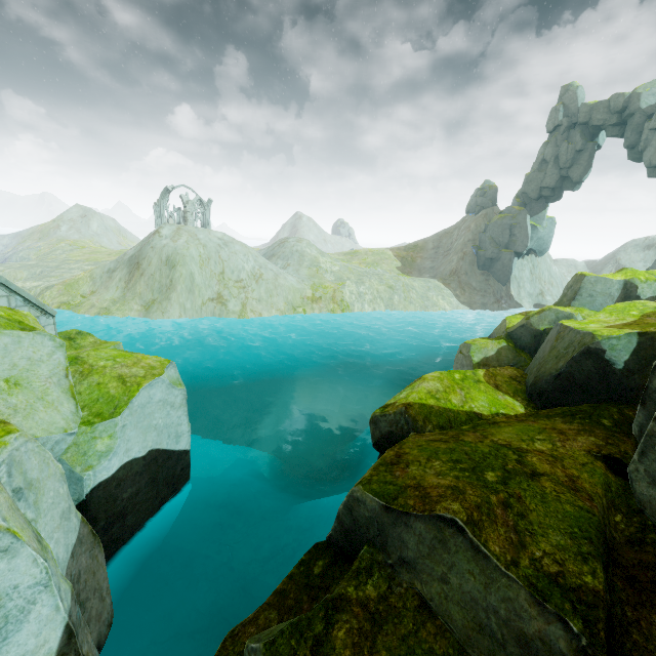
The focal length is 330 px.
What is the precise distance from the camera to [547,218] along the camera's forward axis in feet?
169

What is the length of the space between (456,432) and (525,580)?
3.95 m

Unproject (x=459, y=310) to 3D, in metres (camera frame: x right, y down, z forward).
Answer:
(18.32, -2.50, 45.62)

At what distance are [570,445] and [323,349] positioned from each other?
29074 mm

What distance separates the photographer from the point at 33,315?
10.6m

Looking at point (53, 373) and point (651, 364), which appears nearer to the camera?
point (53, 373)

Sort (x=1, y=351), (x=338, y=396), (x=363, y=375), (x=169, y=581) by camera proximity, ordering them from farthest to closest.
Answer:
(x=363, y=375)
(x=338, y=396)
(x=169, y=581)
(x=1, y=351)

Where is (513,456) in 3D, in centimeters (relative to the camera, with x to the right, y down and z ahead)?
(345, 240, 612)

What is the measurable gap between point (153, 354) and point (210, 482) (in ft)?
59.0

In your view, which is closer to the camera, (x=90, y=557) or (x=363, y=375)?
(x=90, y=557)

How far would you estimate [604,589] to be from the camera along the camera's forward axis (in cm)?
386

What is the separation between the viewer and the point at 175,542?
462 inches

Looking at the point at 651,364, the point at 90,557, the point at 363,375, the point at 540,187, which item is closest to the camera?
the point at 90,557

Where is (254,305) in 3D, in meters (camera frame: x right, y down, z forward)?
(-7.88, -2.37, 35.25)

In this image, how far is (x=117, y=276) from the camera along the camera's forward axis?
34.2 meters

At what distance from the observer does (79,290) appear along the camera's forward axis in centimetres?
3428

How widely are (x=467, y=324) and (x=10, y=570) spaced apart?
4622cm

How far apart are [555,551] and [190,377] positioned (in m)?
28.0

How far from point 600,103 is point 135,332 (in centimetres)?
6023

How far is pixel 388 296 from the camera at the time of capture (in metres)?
43.0

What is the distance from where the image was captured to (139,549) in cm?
1007

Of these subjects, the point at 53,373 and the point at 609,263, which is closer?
the point at 53,373

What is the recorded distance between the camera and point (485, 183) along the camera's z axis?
185 feet
